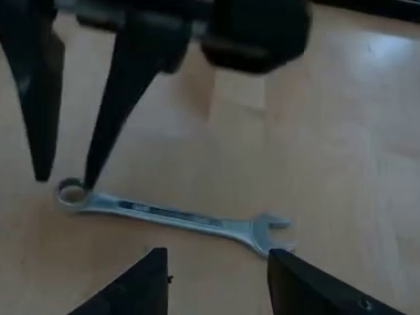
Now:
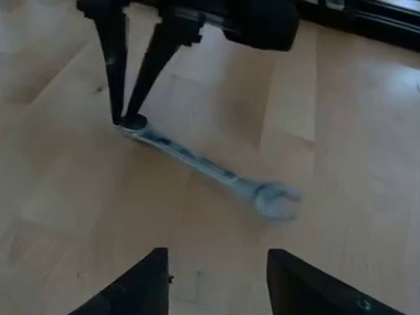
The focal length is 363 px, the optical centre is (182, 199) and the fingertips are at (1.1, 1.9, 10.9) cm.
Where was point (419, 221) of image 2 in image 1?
[369, 179]
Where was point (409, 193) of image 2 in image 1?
[359, 153]
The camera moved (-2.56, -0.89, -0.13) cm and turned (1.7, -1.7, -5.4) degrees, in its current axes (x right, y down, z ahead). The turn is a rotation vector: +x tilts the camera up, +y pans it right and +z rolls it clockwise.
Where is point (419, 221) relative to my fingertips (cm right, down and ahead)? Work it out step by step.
In image 1: (369, 179)
Lens distortion: small
Without the rotation = (369, 179) rotated by (-1.7, 1.7, 5.4) degrees = (383, 208)
Parallax in x = 383 - 419 = -36 px
Pixels from centre = 383 - 182 = 201 px
Depth = (focal length · move right - pixels from centre · move ahead) / parallax = (363 · (-2.56) - 201 · (-0.13)) / (-36) = (-929.28 - (-26.13)) / (-36) = -903.15 / (-36) = 25.1 cm
Right of the camera ≈ 16.6 cm
Down from the camera ≈ 1.5 cm
Offset = (right, down, depth) - fingertips = (16.6, 1.5, 25.1) - (1.1, 1.9, 10.9) = (15.5, -0.4, 14.2) cm
If I closed now, would that point be between the fingertips? no
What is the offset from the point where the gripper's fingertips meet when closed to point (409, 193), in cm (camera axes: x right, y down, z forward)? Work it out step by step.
In image 1: (359, 153)
Lens distortion: small
Without the rotation = (359, 153) rotated by (-1.7, 1.7, 5.4) degrees = (375, 181)
Parallax in x = 375 - 409 = -34 px
Pixels from centre = 375 - 182 = 193 px
Depth = (focal length · move right - pixels from centre · move ahead) / parallax = (363 · (-2.56) - 193 · (-0.13)) / (-34) = (-929.28 - (-25.09)) / (-34) = -904.19 / (-34) = 26.6 cm
Right of the camera ≈ 16.8 cm
Down from the camera ≈ -0.4 cm
Offset = (right, down, depth) - fingertips = (16.8, -0.4, 26.6) - (1.1, 1.9, 10.9) = (15.7, -2.3, 15.7) cm
If I closed now, would that point be between the fingertips? no
